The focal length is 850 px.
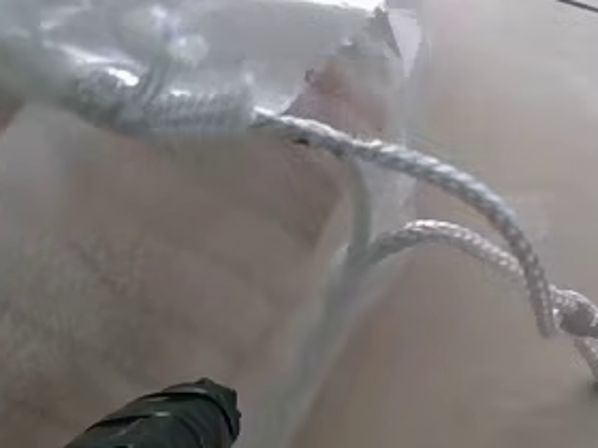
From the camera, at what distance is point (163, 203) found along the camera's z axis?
137 mm

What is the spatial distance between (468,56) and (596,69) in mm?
40

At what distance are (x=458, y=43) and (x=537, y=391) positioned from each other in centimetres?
13.8

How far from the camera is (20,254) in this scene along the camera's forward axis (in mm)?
133

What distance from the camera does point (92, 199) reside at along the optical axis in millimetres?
134

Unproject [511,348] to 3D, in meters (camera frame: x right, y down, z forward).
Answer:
(0.043, 0.025, 0.165)

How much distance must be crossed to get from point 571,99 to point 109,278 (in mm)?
143

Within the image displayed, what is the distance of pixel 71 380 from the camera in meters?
0.13

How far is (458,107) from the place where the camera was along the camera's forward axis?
0.777ft

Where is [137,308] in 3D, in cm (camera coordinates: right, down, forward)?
(-2.5, 1.4, 13.7)

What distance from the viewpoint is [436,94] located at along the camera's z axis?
0.803ft

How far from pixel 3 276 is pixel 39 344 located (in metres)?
0.01

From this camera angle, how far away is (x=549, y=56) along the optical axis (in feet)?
0.80

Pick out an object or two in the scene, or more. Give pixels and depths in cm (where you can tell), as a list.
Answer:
- knotted cord [470, 237]
- towel [35, 312]: 13.2 cm

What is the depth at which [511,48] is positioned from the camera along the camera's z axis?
0.829ft
